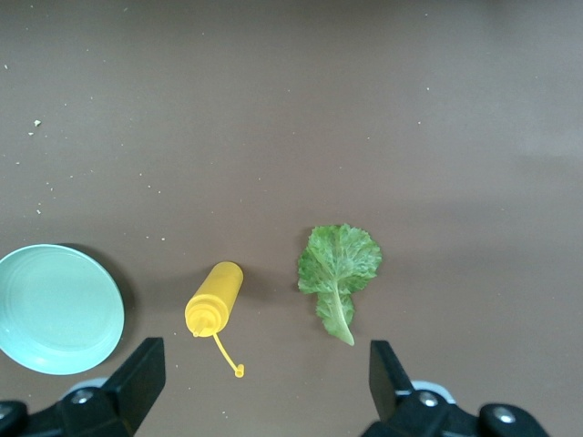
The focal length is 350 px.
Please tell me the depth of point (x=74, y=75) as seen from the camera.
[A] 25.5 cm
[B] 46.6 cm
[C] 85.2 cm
[B] 46.6 cm
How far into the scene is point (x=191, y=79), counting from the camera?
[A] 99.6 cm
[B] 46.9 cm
[B] 46.9 cm
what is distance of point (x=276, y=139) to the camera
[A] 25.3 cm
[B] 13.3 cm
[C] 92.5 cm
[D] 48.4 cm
[D] 48.4 cm
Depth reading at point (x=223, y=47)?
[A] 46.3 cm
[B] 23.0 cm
[A] 46.3 cm
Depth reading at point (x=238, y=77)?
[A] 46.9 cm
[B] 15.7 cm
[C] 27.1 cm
[A] 46.9 cm
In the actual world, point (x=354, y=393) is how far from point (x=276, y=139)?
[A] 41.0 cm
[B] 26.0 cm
[A] 41.0 cm
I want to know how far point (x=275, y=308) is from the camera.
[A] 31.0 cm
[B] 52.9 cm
[B] 52.9 cm
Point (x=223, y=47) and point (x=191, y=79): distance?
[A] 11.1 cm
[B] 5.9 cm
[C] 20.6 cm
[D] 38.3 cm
[B] 5.9 cm
